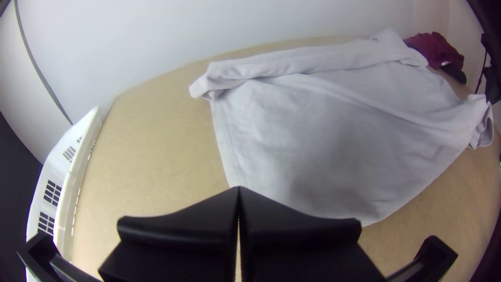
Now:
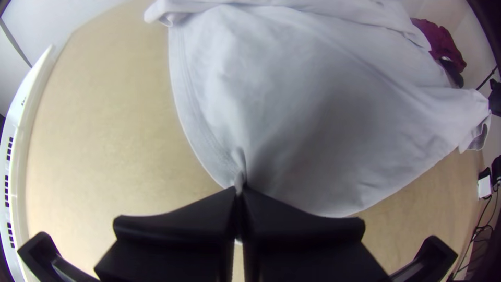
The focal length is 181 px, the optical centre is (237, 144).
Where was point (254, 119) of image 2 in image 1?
[290, 173]
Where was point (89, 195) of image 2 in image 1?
hidden
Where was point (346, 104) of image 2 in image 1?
[357, 148]
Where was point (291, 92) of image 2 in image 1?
[314, 149]
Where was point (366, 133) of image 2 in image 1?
[376, 166]
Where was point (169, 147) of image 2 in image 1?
hidden
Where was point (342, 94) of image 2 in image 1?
[353, 140]
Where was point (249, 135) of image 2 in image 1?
[288, 183]
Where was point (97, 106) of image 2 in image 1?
[165, 169]
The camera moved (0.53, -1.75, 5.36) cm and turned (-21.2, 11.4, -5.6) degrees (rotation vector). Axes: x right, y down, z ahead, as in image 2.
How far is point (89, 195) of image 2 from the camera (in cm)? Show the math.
Same point in image 1: hidden, so can't triangulate
Depth by eye ≈ 10.6 cm
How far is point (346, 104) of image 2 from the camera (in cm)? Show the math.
Same point in image 1: (357, 148)
Lens distortion: too large to triangulate
Depth by eye ≈ 14.2 cm
